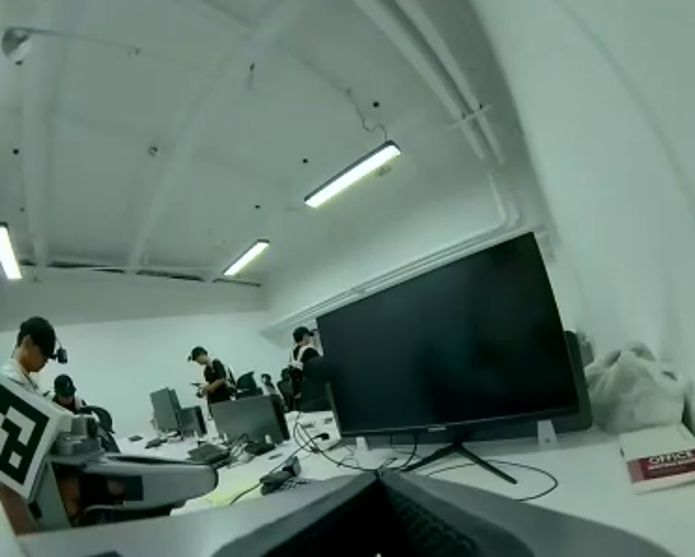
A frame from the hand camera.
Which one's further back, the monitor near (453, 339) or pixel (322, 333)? pixel (322, 333)
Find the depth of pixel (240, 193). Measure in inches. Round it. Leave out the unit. 133
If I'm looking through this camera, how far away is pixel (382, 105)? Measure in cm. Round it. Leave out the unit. 262
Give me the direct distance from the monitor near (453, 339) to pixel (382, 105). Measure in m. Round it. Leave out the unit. 2.76
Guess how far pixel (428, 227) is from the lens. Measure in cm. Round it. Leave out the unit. 332
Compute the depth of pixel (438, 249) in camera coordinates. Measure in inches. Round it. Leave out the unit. 125
